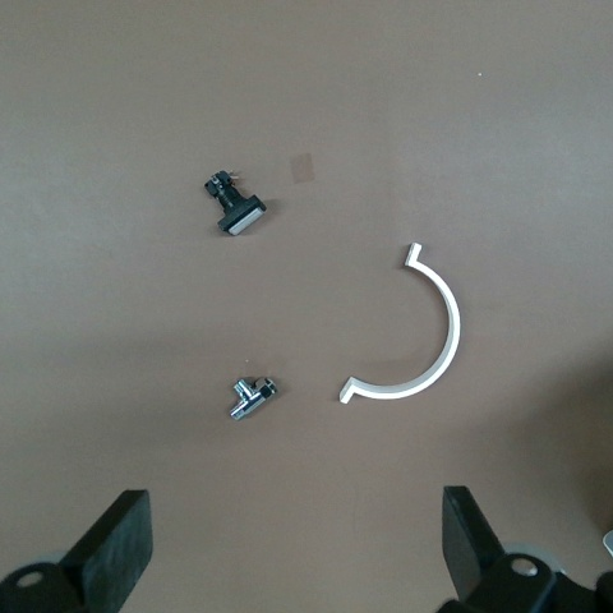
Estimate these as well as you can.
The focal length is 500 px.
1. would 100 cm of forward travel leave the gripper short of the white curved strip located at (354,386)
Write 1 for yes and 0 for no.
0
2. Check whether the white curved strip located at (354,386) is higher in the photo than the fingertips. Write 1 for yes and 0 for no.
1
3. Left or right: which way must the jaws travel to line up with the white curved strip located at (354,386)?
Right
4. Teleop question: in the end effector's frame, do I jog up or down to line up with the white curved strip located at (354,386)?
Down
